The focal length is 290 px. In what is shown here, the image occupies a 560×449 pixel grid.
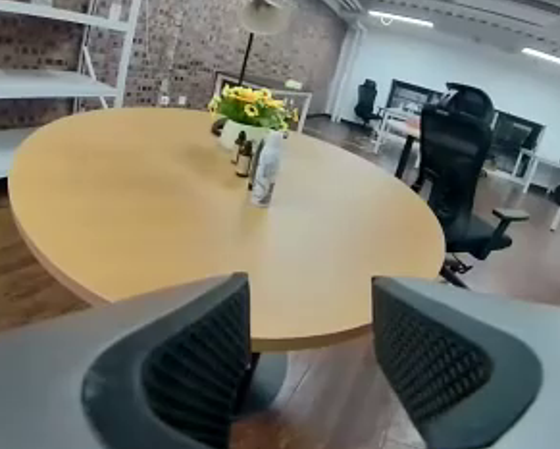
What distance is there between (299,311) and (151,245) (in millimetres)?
205

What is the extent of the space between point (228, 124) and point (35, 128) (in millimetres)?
2034

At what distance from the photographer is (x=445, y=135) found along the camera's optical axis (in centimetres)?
121.2

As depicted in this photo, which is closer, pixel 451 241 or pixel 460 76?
pixel 451 241

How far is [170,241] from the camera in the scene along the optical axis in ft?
1.321

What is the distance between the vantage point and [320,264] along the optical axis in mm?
443

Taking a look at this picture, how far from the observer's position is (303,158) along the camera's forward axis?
0.870 m

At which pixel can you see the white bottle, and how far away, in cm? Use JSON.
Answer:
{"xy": [262, 170], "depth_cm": 51.3}

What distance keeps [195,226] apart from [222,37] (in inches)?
126.86

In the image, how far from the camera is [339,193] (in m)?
0.700

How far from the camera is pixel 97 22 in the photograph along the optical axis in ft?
4.079

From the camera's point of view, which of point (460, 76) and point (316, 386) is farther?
point (460, 76)

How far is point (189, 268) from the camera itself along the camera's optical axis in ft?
1.215

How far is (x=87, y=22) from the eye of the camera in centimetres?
120.1

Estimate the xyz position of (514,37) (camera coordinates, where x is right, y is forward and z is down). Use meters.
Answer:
(4.230, 3.458, -3.023)

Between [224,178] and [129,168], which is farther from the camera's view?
[224,178]

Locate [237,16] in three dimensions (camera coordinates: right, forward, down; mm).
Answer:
(-558, 2826, -2408)

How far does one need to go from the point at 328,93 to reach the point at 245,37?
3.272 meters
